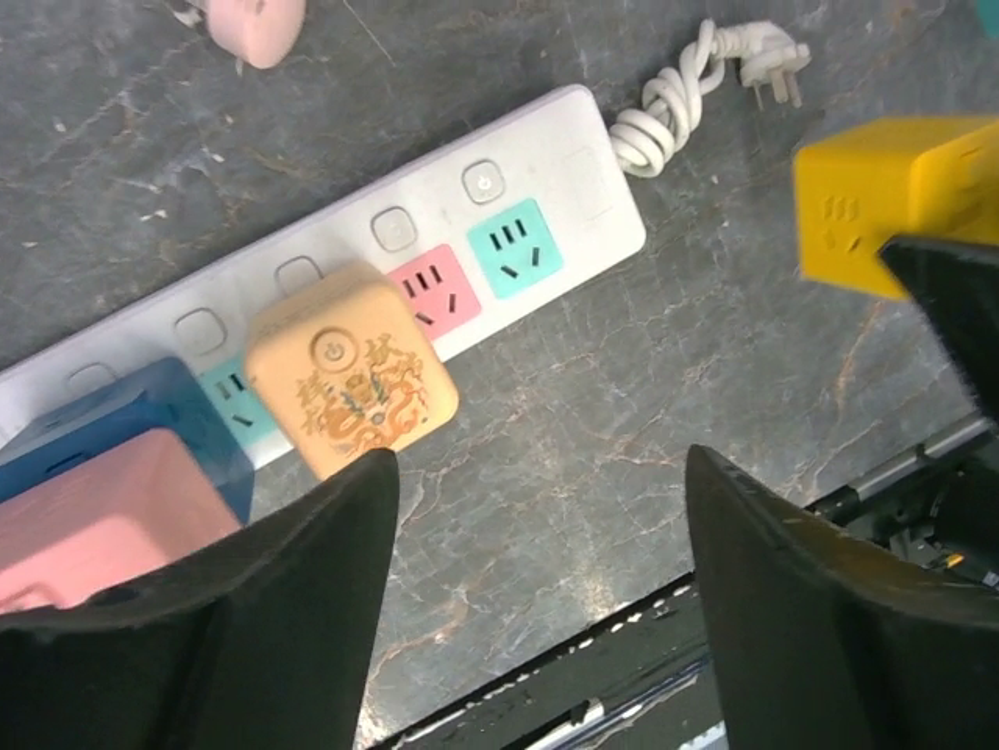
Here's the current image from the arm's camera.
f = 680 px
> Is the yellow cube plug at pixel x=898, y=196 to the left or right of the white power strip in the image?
right
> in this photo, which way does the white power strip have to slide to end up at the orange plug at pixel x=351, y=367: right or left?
left
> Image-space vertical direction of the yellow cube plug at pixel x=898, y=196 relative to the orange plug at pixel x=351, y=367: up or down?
up
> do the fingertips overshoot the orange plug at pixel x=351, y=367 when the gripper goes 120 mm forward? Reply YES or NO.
YES.
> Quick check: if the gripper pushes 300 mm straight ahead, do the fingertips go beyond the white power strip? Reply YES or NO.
YES.
